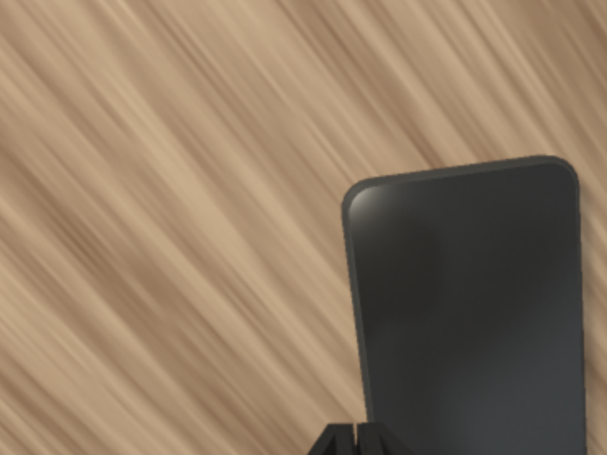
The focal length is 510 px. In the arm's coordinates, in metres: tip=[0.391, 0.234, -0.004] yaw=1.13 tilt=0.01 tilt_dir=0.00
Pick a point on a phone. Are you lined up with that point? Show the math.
Phone: at (480, 339)
Where the gripper would land: (344, 373)
Gap right in the picture ≈ 0.041 m
Gap up in the picture ≈ 0.015 m
Picture right, in the arm's axes = (cos(yaw), sin(yaw)) = (cos(1.13), sin(1.13)) = (0.427, 0.904)
Picture up, in the arm's axes = (-sin(yaw), cos(yaw)) = (-0.904, 0.427)
Move = gap right * picture right + gap up * picture up = 0.041 * (0.427, 0.904) + 0.015 * (-0.904, 0.427) = (0.004, 0.043) m
Target = tip + move = (0.391, 0.234) + (0.004, 0.043) = (0.395, 0.277) m
Distance to move = sqrt(0.004^2 + 0.043^2) = 0.043 m
Lined up (within 0.02 m)? 0.043 >= 0.02, so no
